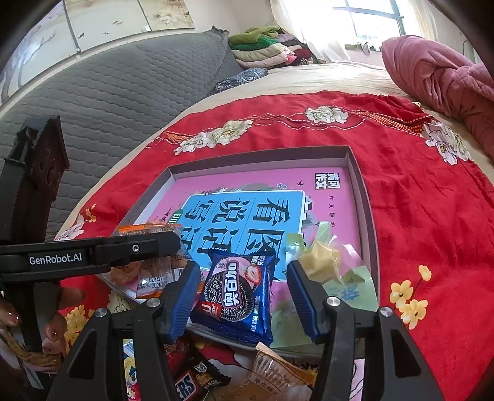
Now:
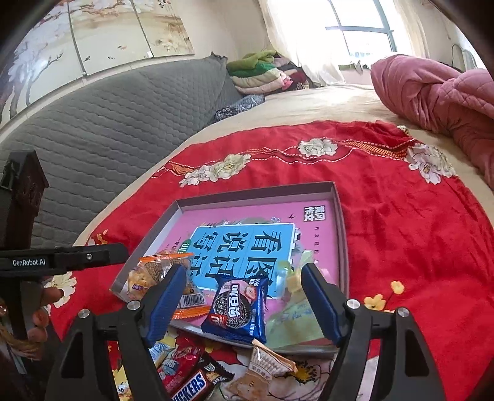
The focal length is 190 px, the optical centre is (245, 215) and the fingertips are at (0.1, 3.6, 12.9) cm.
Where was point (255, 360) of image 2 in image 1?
[259, 370]
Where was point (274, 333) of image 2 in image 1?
[281, 328]
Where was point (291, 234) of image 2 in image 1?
[301, 202]
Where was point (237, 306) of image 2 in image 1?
[235, 291]
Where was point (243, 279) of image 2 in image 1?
[243, 256]
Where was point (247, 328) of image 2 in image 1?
[248, 322]
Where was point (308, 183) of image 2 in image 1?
[319, 146]
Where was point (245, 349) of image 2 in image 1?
[246, 350]
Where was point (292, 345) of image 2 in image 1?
[306, 344]
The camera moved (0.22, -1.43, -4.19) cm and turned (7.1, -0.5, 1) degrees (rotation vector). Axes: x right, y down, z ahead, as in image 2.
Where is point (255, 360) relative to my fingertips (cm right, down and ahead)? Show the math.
Match in image 1: (259, 370)
Lens distortion: significant, but it mostly cancels in the depth
Corrected for the turn = (259, 370) rotated by (-7.1, 0.5, -1) degrees = (266, 414)
Disparity in y = 414 - 360 = 54 px
Pixels from centre = 414 - 215 = 199 px
Depth = (focal length * move down - pixels from centre * move ahead) / disparity = (190 * (-1.43) - 199 * (-4.19)) / 54 = (-271.7 - (-833.81)) / 54 = 562.11 / 54 = 10.4 cm
Right of the camera ≈ 0.7 cm
Down from the camera ≈ 10.1 cm
From the fingertips = (right, down, depth) - fingertips = (0.7, 10.1, 10.4) - (0.1, 3.6, 12.9) = (0.6, 6.5, -2.5) cm
Between the fingers? no
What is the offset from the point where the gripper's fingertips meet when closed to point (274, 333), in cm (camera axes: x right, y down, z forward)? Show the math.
Match in image 1: (281, 328)
Lens distortion: too large to triangulate
Depth ≈ 14.0 cm
Right of the camera ≈ 2.5 cm
Down from the camera ≈ 10.2 cm
From the fingertips = (right, down, depth) - fingertips = (2.5, 10.2, 14.0) - (0.1, 3.6, 12.9) = (2.4, 6.6, 1.1) cm
Between the fingers? no
